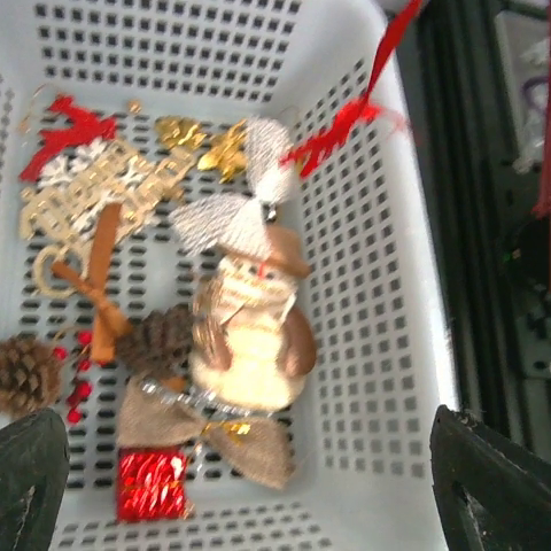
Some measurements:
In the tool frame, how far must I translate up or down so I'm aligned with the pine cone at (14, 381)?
Down by 7.7 cm.
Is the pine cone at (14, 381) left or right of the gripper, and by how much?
Left by 12.4 cm.
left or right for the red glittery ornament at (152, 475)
Left.
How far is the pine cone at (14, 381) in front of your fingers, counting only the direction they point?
About 11.2 cm.
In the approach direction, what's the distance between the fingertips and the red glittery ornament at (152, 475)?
About 9.3 cm.
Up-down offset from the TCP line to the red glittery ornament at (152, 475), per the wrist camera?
Down by 12.2 cm.
